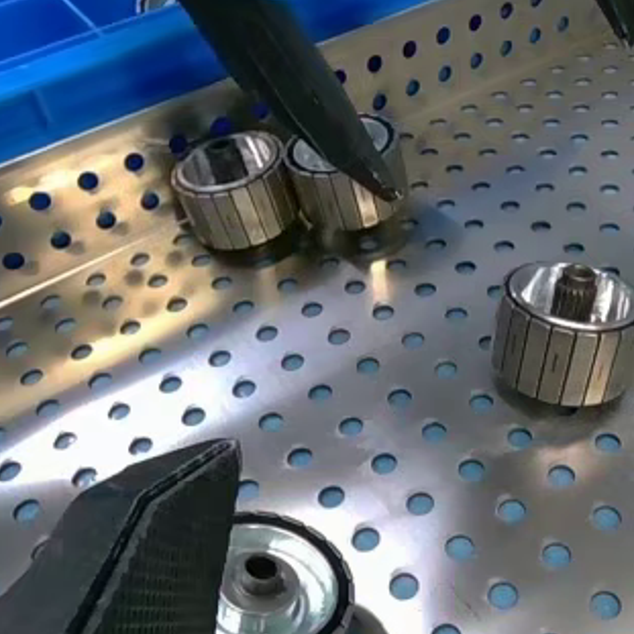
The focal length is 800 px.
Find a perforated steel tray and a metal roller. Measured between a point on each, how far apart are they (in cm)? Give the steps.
Perforated steel tray: pixel (598, 612), depth ~ 16.7 cm
Metal roller: pixel (567, 333), depth ~ 18.4 cm
Gap in the image plane ~ 5.9 cm
Depth gap = 18.4 - 16.7 = 1.7 cm
Straight-line distance = sqrt(gap in the image plane**2 + depth gap**2) = sqrt(5.9**2 + 1.7**2) = 6.1 cm
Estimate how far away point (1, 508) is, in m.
0.196
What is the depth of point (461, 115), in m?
0.306
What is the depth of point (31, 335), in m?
0.239
